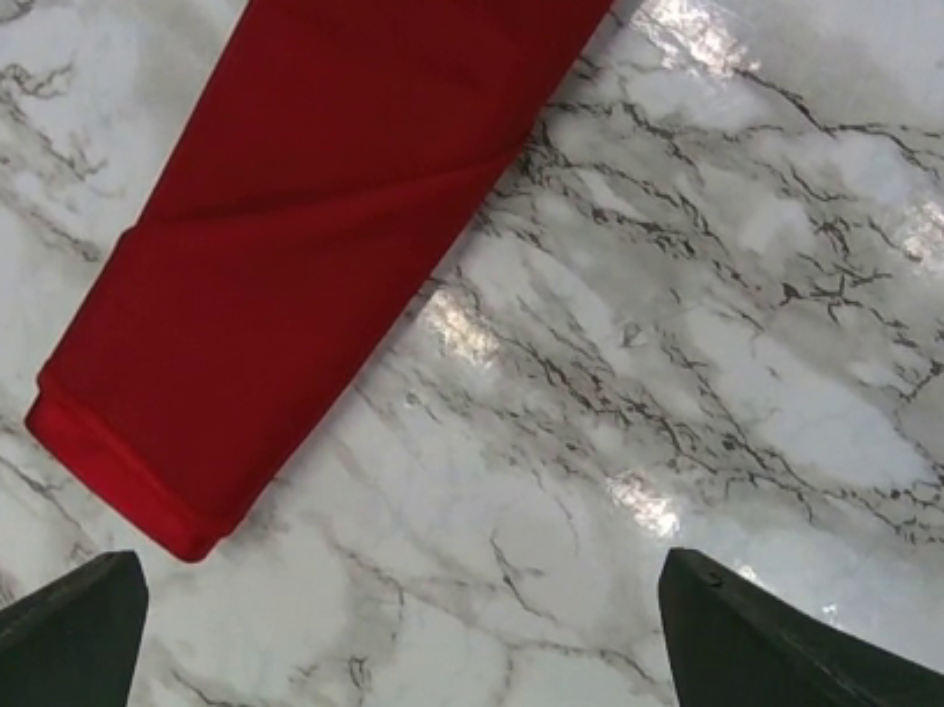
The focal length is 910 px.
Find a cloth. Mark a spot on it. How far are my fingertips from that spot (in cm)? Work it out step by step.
Where the fingertips would meet: pixel (398, 573), depth ≈ 14.9 cm
Cloth: pixel (407, 40), depth ≈ 23.4 cm
Ahead = object depth − fingertip depth = 23.4 − 14.9 = 8.5 cm
Right of the fingertips ≈ -0.1 cm
Down from the fingertips ≈ -12.6 cm
Straight-line distance = √(ahead² + right² + down²) = √(8.5² + (-0.1)² + (-12.6)²) = 15.2 cm
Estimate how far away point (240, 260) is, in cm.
26.9
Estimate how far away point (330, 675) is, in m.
0.32
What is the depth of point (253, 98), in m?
0.26
